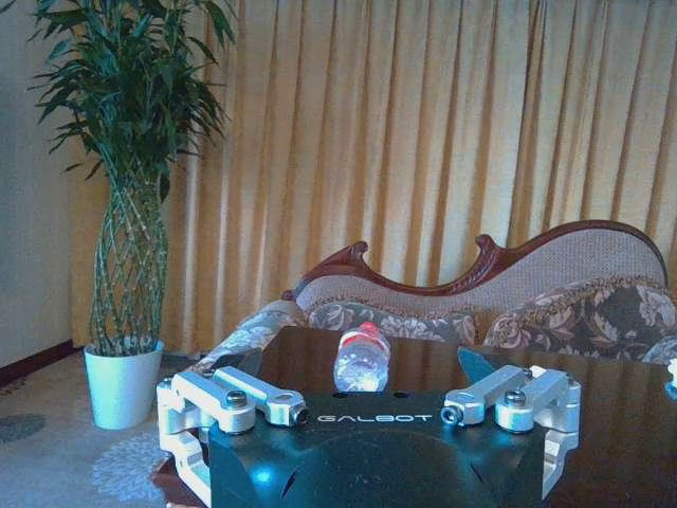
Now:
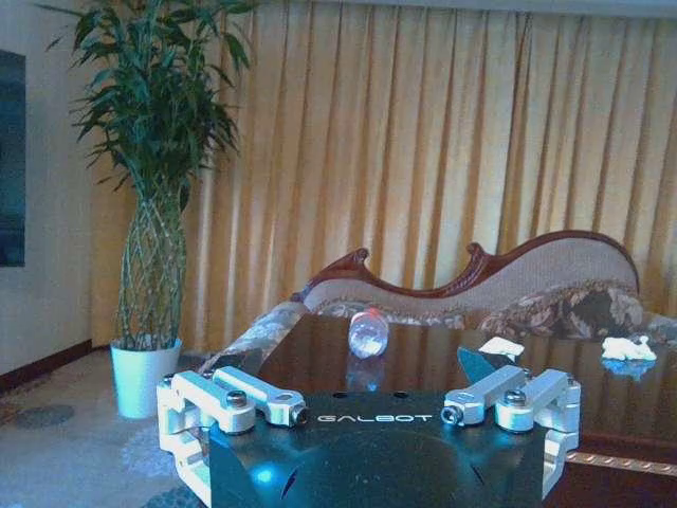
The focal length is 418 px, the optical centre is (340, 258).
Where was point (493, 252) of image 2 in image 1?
[504, 245]
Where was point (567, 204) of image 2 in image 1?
[583, 192]
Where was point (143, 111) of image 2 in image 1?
[112, 89]
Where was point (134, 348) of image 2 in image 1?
[110, 353]
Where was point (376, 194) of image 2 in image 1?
[375, 182]
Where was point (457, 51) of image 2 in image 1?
[464, 24]
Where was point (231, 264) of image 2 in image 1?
[219, 258]
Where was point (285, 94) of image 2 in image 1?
[276, 73]
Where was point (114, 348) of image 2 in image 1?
[88, 353]
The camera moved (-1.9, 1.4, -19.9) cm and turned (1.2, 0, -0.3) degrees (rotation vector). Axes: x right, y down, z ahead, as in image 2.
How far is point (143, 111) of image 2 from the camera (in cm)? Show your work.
Match in image 1: (112, 89)
Lens distortion: small
With the camera's turn undone = (112, 89) rotated by (-1.2, 0, 0.3) degrees = (115, 98)
Parallax in x = 115 - 143 = -28 px
Pixels from centre = 115 - 340 = -225 px
Depth = (focal length * move right - pixels from centre * move ahead) / parallax = (418 * (-1.9) - (-225) * (-19.9)) / (-28) = (-794.2 - 4477.5) / (-28) = -5271.7 / (-28) = 188.3 cm
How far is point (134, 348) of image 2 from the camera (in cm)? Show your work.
Match in image 1: (110, 353)
Lens distortion: small
With the camera's turn undone = (110, 353) rotated by (-1.2, 0, 0.3) degrees = (108, 361)
Parallax in x = 108 - 134 = -26 px
Pixels from centre = 108 - 340 = -232 px
Depth = (focal length * move right - pixels from centre * move ahead) / parallax = (418 * (-1.9) - (-232) * (-19.9)) / (-26) = (-794.2 - 4616.8) / (-26) = -5411 / (-26) = 208.1 cm
